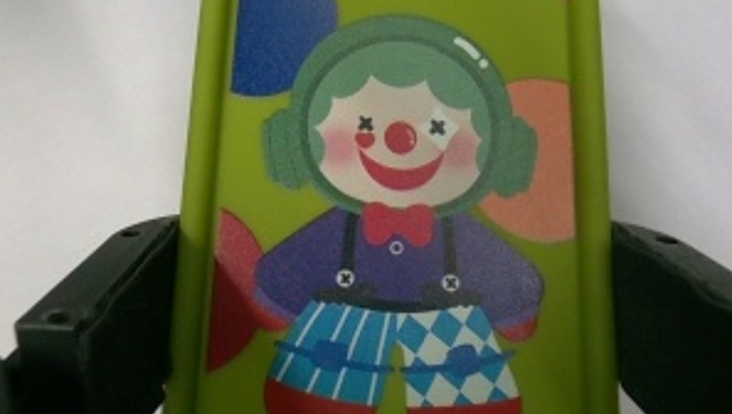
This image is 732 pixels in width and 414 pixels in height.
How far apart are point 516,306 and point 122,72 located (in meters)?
0.13

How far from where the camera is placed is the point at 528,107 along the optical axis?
0.09m

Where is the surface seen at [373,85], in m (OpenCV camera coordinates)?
(0.001, -0.019, 0.084)

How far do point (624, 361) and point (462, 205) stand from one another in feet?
0.11

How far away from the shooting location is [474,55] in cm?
8.6

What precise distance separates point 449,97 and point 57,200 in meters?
0.12

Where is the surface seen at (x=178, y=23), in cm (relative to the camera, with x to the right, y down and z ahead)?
(-5.6, -5.5, 15.7)

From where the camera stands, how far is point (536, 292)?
8.1 centimetres

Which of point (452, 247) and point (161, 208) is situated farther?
point (161, 208)

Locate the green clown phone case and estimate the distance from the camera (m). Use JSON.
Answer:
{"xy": [393, 218], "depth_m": 0.081}

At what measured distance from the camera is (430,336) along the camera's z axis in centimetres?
7.9

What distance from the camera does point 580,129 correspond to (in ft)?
0.28

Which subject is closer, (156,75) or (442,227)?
(442,227)

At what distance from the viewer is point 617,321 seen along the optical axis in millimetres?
81

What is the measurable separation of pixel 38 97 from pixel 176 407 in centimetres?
11.8

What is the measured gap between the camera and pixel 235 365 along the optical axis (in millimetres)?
78

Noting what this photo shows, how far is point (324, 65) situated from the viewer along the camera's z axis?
8.5cm
